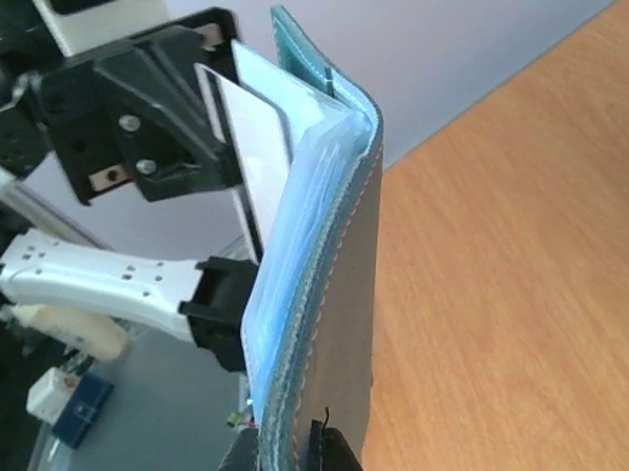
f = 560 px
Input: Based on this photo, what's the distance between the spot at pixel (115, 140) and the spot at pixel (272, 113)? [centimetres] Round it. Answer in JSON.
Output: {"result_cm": 13}
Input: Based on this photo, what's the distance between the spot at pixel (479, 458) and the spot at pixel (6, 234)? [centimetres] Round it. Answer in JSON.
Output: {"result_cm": 46}
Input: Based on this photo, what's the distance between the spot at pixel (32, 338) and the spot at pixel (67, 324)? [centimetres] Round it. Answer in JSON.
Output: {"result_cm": 354}
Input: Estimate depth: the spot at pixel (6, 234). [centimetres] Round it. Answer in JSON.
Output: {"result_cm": 53}
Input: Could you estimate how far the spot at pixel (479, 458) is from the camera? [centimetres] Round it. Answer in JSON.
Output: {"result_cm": 40}
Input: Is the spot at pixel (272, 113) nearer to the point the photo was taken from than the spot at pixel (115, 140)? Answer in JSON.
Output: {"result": true}
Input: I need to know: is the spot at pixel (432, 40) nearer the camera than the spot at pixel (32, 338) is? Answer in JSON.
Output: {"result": true}
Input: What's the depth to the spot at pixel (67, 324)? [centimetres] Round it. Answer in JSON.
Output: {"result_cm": 81}
